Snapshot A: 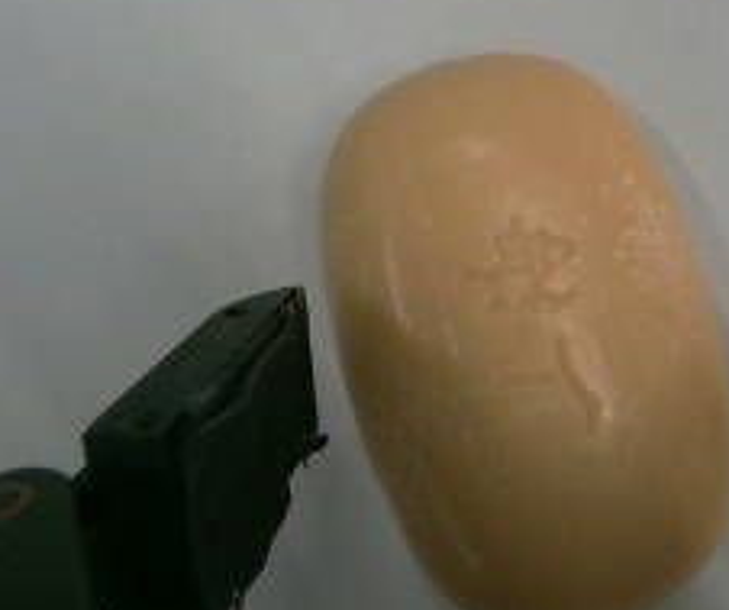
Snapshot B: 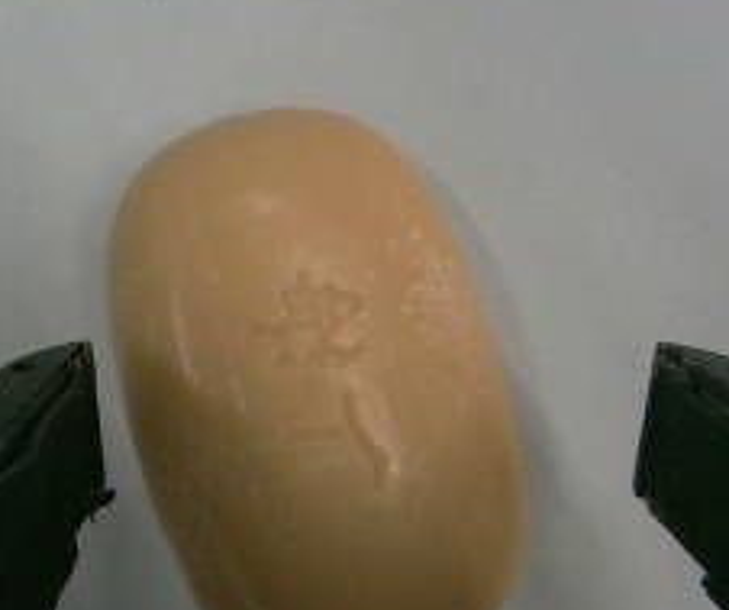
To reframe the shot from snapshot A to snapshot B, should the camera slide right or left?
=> right
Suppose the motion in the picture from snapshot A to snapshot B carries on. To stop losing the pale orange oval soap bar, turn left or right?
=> left
